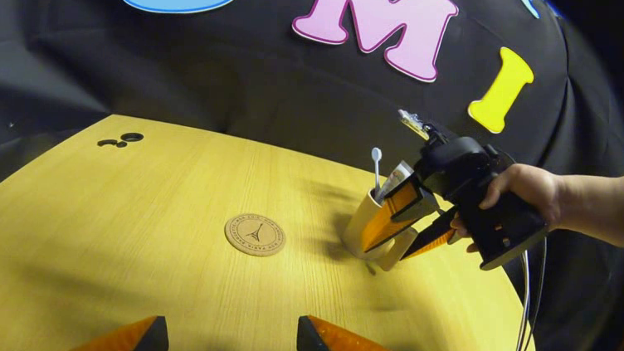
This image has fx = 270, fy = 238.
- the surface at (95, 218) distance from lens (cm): 26
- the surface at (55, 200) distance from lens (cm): 25
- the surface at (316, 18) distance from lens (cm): 48
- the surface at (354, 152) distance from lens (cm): 70
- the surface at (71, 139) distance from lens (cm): 40
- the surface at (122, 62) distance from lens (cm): 46
